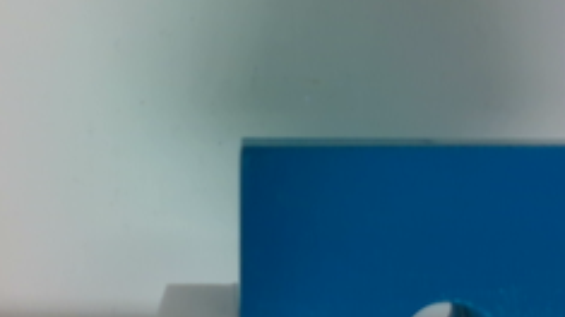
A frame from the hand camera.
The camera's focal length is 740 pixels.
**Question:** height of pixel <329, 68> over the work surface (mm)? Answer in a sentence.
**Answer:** It's 0 millimeters up.

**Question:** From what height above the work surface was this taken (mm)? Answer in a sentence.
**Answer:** The camera is at 201 millimeters.

